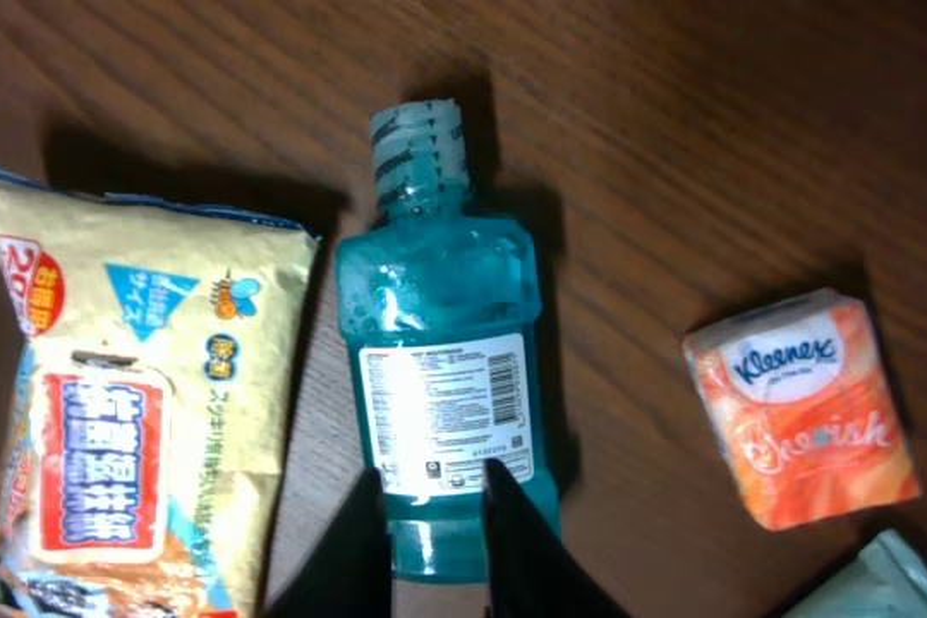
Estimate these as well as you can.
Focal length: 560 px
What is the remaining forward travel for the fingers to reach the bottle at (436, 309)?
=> Approximately 94 mm
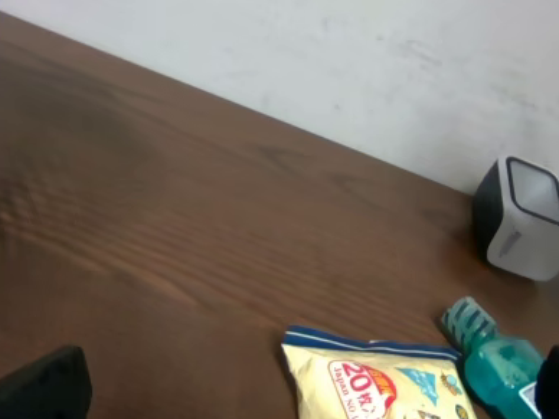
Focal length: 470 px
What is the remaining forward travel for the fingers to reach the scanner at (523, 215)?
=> Approximately 358 mm
